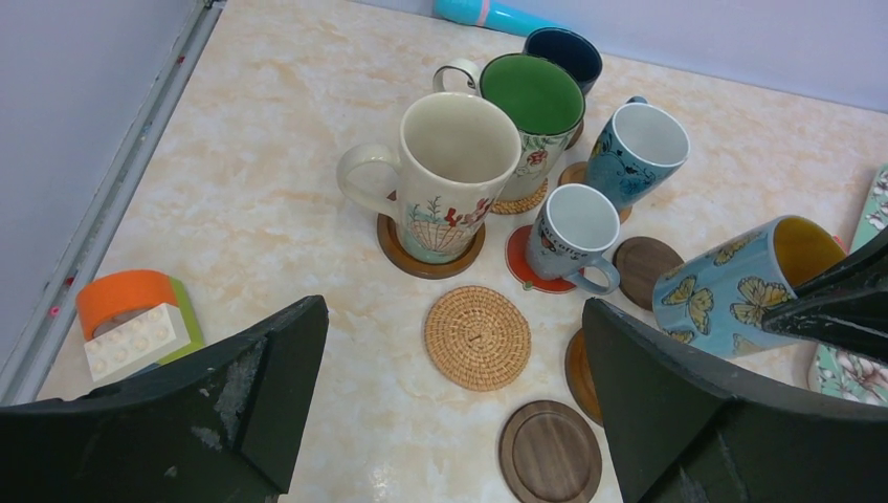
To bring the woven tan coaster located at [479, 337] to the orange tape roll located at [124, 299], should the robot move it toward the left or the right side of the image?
left
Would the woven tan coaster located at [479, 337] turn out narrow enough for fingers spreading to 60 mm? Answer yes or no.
no
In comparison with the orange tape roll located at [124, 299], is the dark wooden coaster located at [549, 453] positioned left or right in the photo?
right
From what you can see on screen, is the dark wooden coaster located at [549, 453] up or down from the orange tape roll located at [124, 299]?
down
